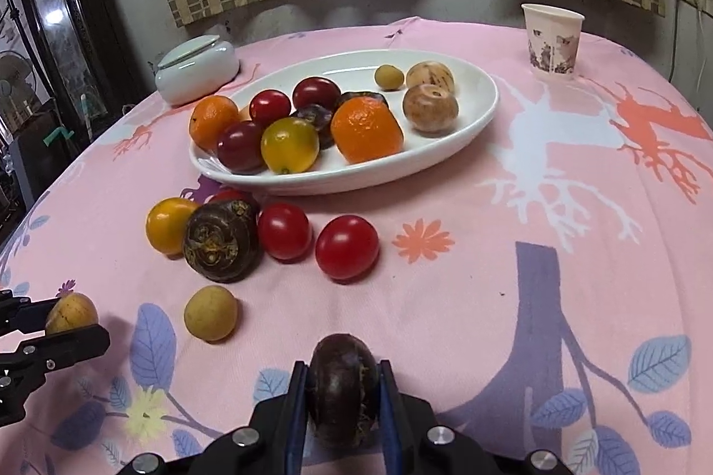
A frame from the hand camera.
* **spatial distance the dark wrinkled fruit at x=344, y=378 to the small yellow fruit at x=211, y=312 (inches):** 3
